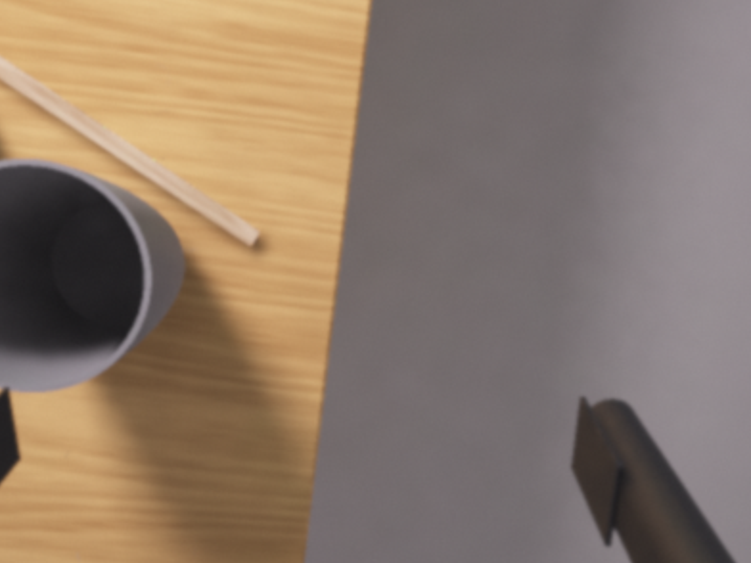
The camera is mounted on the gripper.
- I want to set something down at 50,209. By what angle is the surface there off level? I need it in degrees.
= 85
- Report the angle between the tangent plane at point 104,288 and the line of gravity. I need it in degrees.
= 90
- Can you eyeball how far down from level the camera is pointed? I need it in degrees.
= 83
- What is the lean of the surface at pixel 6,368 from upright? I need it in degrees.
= 1
